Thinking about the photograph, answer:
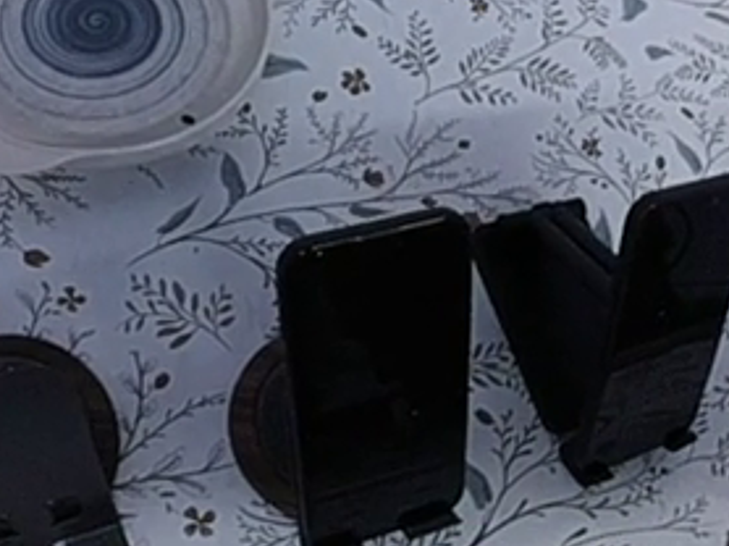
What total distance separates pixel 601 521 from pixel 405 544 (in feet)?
0.32

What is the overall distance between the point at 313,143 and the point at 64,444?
0.21 meters

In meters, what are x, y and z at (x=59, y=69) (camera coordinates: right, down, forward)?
(-0.156, -0.100, 0.428)

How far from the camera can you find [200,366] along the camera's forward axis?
39.7cm

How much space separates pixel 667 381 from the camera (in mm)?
390

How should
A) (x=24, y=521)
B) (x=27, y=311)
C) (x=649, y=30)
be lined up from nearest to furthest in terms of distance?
(x=24, y=521), (x=27, y=311), (x=649, y=30)

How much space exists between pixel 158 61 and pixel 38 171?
86 mm

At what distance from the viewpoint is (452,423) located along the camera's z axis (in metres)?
0.35

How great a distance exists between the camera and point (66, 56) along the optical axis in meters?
0.43

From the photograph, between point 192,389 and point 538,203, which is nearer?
point 192,389

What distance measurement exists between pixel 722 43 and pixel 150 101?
15.43 inches

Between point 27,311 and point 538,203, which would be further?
point 538,203

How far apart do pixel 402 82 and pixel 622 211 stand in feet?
0.47

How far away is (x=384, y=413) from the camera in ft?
1.10

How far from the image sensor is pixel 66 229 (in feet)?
1.33

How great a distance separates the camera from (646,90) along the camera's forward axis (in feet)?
1.76

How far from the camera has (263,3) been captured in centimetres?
46.1

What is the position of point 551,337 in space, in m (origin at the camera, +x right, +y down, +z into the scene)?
(0.091, 0.032, 0.430)

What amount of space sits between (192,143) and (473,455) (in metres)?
0.20

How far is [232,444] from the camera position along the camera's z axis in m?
0.38

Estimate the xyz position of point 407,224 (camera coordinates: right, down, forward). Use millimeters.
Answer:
(15, -16, 301)

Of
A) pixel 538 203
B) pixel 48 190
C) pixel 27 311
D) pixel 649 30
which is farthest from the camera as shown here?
pixel 649 30

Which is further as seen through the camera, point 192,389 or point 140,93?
point 140,93
